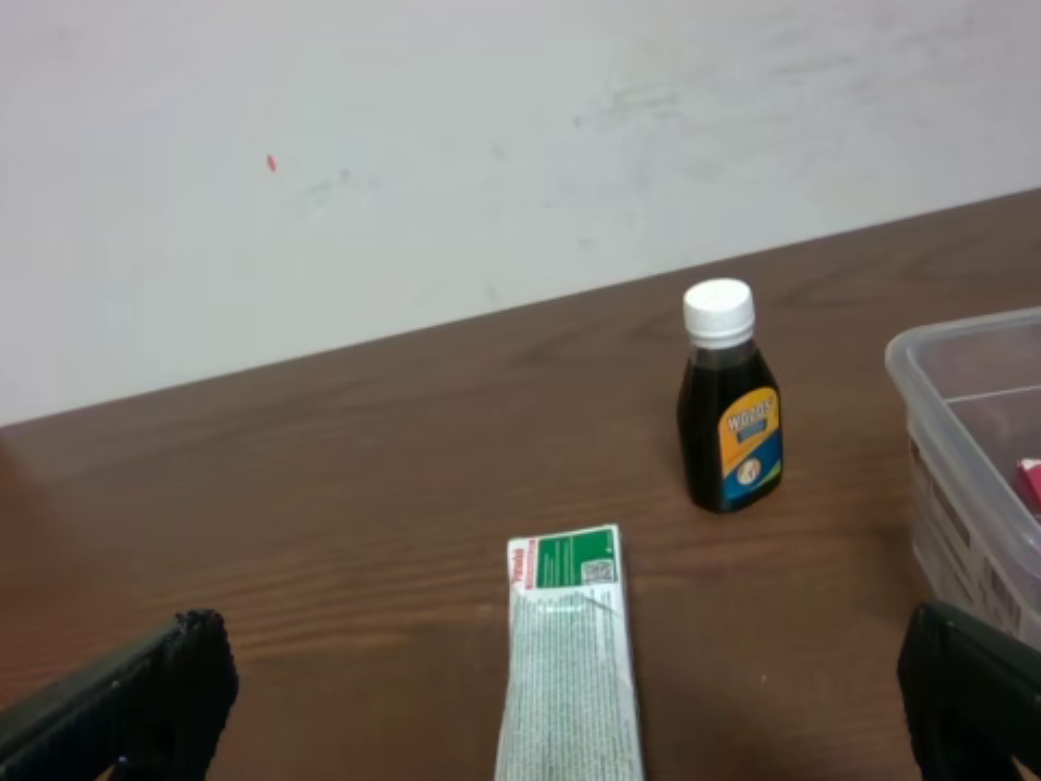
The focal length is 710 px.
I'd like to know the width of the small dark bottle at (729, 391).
About 1.8 inches
